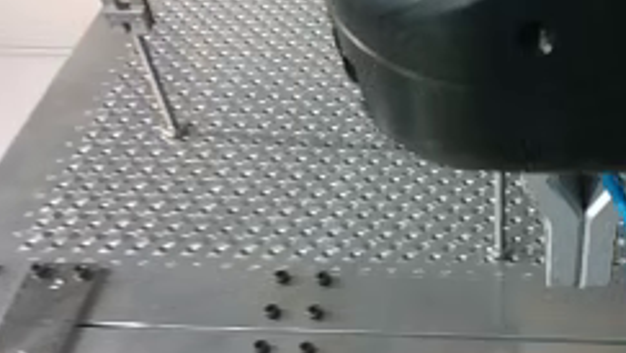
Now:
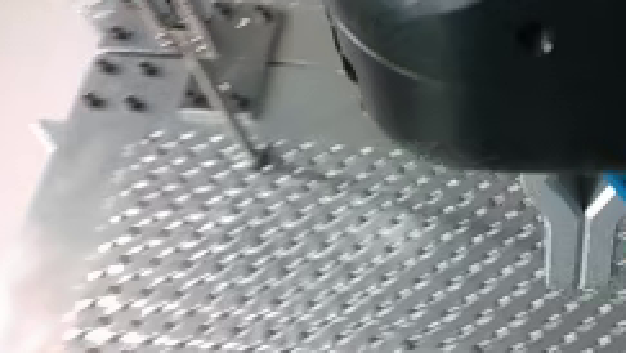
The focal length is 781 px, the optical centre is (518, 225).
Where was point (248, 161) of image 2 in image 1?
out of view
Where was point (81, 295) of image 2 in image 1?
out of view
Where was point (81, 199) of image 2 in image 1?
out of view
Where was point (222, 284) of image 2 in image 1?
out of view
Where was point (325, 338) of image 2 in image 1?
out of view
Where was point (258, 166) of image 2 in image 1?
out of view
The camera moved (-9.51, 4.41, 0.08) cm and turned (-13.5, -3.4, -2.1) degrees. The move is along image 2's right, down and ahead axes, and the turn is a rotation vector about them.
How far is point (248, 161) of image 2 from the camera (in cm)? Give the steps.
Same point in image 1: out of view, so can't triangulate
Estimated depth ≈ 51.3 cm
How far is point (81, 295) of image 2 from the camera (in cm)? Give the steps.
Same point in image 1: out of view, so can't triangulate
Estimated depth ≈ 46.8 cm
